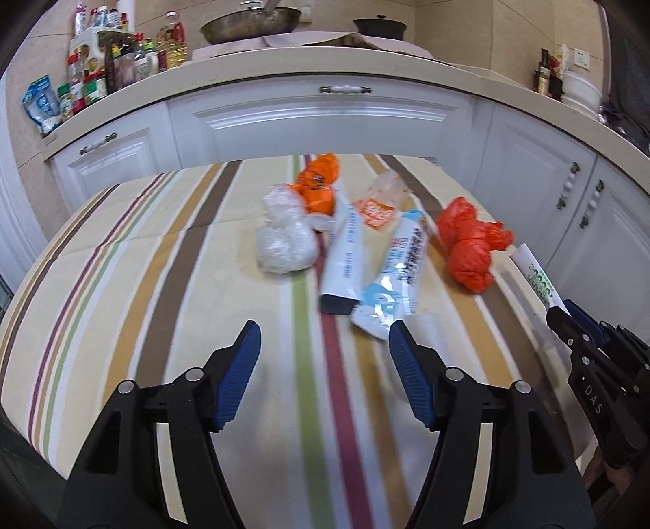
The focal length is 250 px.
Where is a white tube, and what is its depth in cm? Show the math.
Pixel: (345, 261)
Edge pixels: (327, 251), (363, 255)
Apparent size = sqrt((363 - 327)^2 + (255 - 251)^2) = 36 px
Real size: about 2.7 cm
Distance from the camera = focal length * real size / apparent size = 250 * 2.7 / 36 = 18.8 cm
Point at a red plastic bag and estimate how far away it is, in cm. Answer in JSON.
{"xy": [467, 243], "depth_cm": 18.2}
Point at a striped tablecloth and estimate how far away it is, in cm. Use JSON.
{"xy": [162, 285], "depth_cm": 20.1}
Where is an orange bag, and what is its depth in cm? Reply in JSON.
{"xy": [319, 186], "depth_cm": 24.7}
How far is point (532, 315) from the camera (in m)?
0.169
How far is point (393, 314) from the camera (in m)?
0.164
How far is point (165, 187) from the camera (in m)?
0.364
